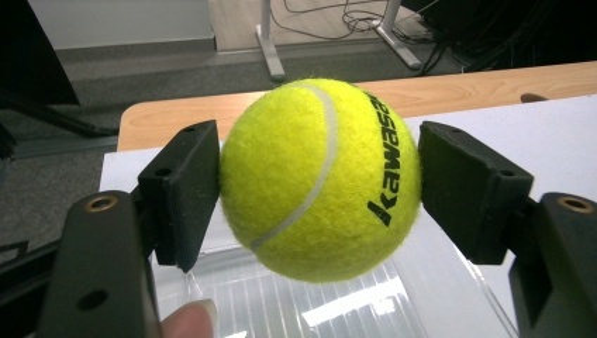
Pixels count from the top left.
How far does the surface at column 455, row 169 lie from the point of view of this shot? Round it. 8 centimetres
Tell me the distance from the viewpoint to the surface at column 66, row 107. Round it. 126 centimetres
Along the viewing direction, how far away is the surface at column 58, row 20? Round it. 137 centimetres
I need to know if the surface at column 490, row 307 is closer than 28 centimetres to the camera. Yes
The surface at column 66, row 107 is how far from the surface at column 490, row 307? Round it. 155 centimetres
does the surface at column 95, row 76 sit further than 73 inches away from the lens No
